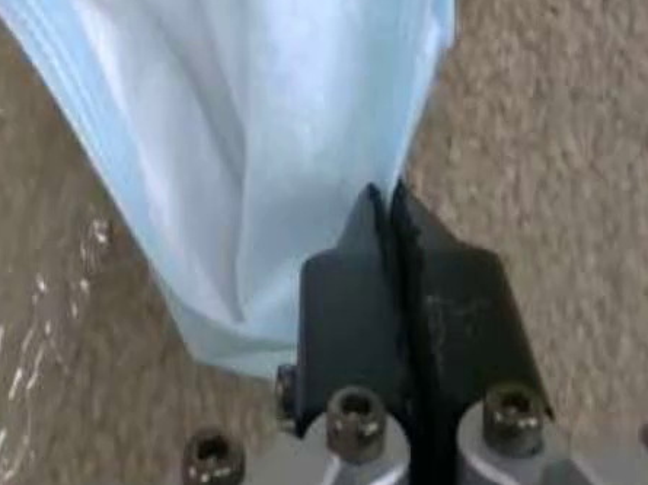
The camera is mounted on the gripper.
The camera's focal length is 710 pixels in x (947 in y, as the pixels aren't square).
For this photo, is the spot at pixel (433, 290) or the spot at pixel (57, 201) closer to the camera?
The spot at pixel (433, 290)
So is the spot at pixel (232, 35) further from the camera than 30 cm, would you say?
No
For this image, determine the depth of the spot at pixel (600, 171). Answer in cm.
14.5 cm
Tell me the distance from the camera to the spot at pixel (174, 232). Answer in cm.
13.4 cm
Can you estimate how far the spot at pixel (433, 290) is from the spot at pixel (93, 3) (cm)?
7.5 cm
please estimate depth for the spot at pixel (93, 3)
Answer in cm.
13.3 cm
